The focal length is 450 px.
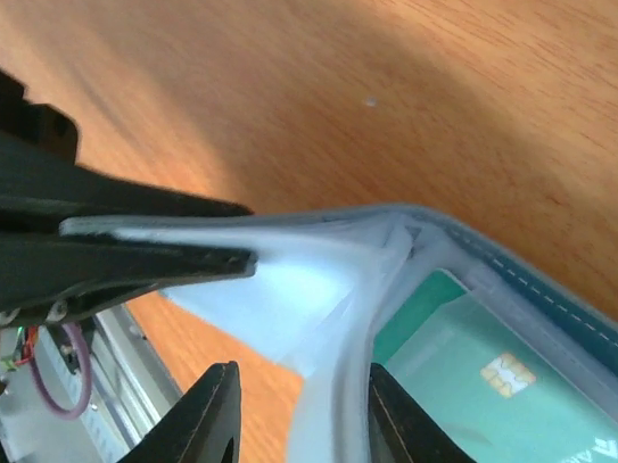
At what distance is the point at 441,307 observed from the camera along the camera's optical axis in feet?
0.326

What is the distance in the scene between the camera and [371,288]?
10.1cm

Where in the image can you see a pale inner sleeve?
(331, 413)

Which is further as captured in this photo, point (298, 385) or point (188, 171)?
point (188, 171)

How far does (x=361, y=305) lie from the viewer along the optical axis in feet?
0.334

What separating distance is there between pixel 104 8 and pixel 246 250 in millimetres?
190

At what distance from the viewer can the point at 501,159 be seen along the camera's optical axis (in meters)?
0.111

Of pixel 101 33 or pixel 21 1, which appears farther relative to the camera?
pixel 21 1

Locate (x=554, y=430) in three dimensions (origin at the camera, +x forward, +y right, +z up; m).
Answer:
(0.090, 0.049, -0.040)

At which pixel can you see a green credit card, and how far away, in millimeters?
(502,396), 95 millimeters

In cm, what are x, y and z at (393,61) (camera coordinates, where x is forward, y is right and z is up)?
(12.4, 2.3, 4.7)

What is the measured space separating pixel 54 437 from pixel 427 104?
528 millimetres

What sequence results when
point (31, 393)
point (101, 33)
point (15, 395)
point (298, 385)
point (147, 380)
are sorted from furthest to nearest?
1. point (15, 395)
2. point (31, 393)
3. point (147, 380)
4. point (101, 33)
5. point (298, 385)

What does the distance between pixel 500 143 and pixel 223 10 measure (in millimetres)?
114

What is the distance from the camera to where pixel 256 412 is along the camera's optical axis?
0.679ft

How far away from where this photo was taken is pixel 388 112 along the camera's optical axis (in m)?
0.129

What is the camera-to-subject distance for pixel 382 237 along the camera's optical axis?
10.2 centimetres

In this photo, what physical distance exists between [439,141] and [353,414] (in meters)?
0.074

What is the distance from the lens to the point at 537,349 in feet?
0.297
